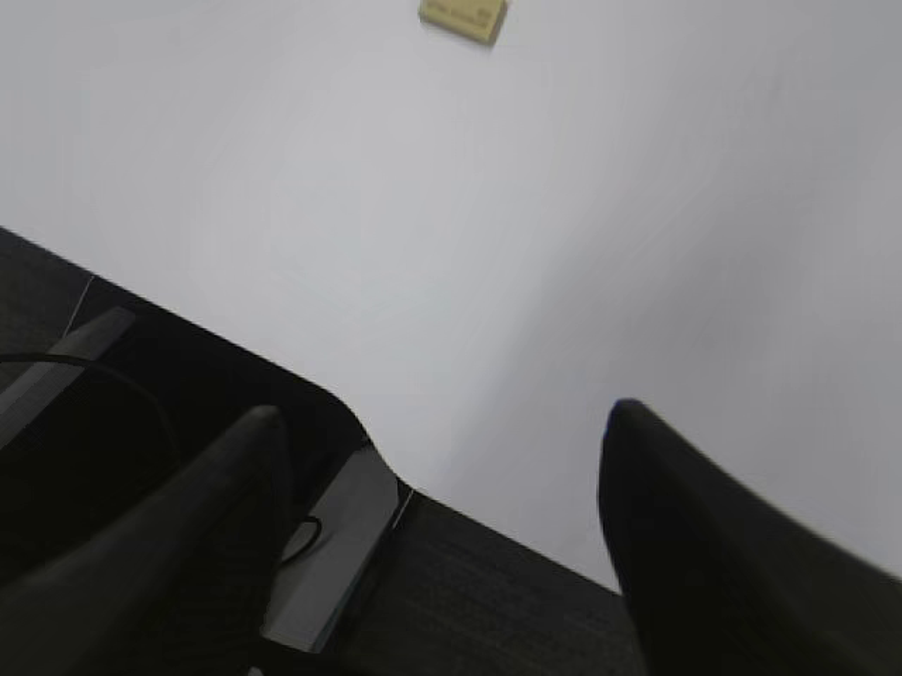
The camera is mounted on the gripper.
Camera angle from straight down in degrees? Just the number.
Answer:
10
